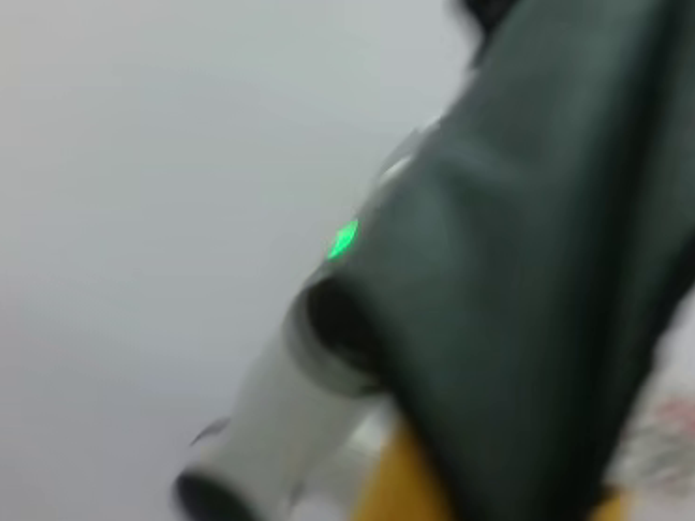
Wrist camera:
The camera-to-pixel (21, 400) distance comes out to 80.8 cm.
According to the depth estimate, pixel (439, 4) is 89.9 cm from the camera.
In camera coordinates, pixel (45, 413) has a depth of 80.9 cm.
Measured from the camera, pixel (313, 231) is 86.7 cm away.
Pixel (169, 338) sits 83.7 cm from the camera.
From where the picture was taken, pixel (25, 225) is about 83.5 cm away.
